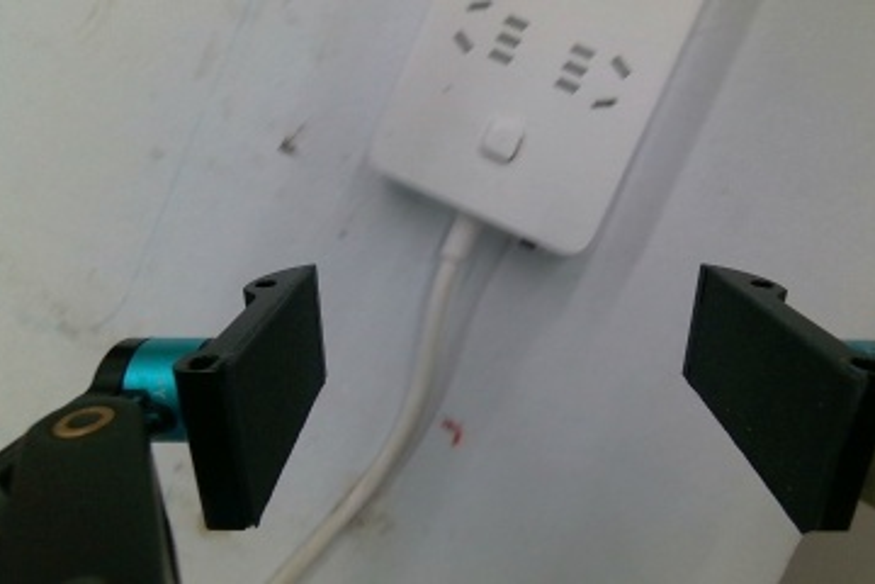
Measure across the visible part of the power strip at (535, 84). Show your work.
Real size ≈ 8.5 cm
Edges: (422, 33), (641, 133)
Apparent size = √((641 - 422)² + (133 - 33)²) = 241 px
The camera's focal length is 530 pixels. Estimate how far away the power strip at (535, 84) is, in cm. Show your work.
Distance from the camera = focal length × real size / apparent size = 530 × 8.5 / 241 = 18.7 cm
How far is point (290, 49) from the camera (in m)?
0.220
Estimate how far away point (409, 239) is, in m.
0.219
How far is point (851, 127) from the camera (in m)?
0.206
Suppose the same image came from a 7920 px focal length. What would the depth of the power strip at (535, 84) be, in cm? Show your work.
Distance from the camera = focal length × real size / apparent size = 7920 × 8.5 / 241 = 279.3 cm
